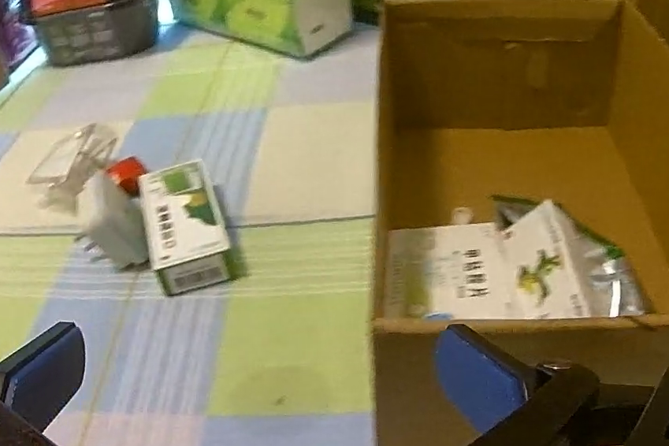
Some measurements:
For my lab report, what is the width of the green-and-white carton located at [190, 247]? Tell me briefly. roughly 5.7 cm
